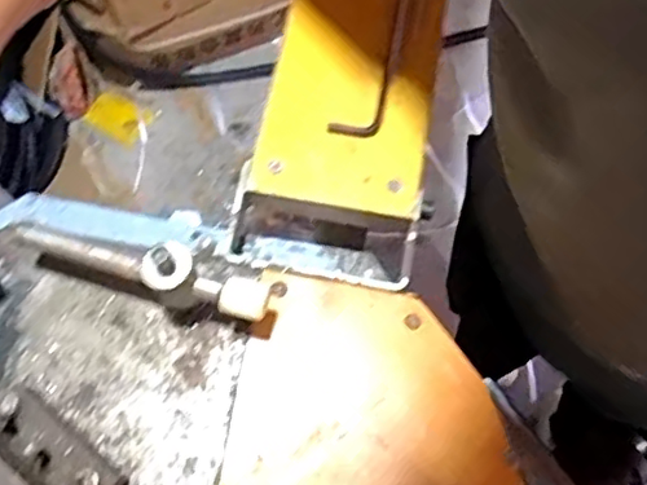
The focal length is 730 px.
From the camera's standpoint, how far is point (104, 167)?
157.6 centimetres

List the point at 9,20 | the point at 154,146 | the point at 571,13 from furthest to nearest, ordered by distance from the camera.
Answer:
the point at 154,146
the point at 9,20
the point at 571,13

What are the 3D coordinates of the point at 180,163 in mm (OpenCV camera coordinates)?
(-306, -170, 1582)

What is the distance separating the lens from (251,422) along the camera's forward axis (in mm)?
466

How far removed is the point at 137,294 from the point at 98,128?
1222 mm

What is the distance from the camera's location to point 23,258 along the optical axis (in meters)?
0.50

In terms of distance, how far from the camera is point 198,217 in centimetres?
154.8

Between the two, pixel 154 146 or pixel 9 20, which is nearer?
pixel 9 20

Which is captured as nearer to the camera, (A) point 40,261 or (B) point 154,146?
(A) point 40,261

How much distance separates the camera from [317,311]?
1.612ft

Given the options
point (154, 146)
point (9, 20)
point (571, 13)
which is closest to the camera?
point (571, 13)

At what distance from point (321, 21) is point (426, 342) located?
0.26 m

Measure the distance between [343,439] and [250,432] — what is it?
0.06 meters

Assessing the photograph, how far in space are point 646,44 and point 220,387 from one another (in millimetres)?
338

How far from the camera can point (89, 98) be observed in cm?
161.6

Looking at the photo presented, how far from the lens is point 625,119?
0.823 feet

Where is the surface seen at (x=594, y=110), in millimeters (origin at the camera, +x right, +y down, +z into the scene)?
(99, -48, 263)

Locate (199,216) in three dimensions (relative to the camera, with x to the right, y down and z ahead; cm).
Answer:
(-25.9, -5.5, 155.0)

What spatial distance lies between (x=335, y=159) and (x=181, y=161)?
3.659ft

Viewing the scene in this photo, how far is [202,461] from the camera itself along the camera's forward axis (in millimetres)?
458

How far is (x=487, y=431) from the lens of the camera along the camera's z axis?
1.519 ft

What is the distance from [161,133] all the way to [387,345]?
1250 millimetres

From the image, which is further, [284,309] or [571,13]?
[284,309]
